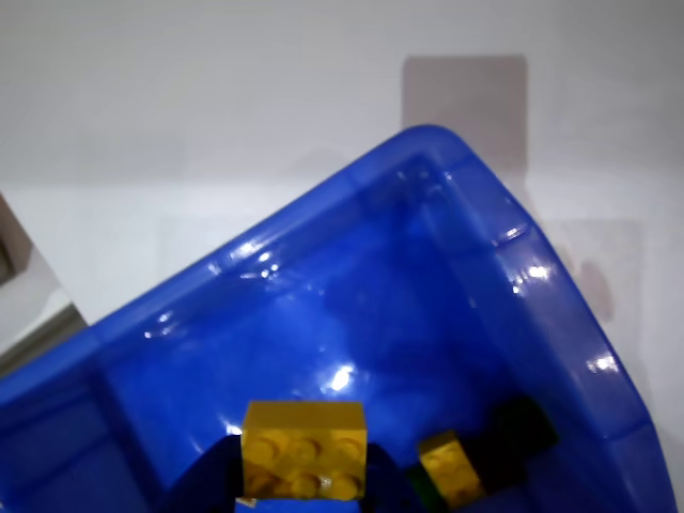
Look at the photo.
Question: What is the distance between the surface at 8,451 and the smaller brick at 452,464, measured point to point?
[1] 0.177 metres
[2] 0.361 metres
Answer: [1] 0.177 metres

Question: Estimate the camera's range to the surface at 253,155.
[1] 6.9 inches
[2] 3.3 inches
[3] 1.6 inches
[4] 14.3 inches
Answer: [1] 6.9 inches

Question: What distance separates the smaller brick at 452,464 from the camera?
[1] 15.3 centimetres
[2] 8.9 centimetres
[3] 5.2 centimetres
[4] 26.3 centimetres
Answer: [1] 15.3 centimetres

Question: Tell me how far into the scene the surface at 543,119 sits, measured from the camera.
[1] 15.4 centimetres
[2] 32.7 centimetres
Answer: [1] 15.4 centimetres

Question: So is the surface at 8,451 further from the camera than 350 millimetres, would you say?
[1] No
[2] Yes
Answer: [1] No

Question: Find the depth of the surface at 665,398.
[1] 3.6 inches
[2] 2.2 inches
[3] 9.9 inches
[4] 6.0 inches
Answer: [4] 6.0 inches

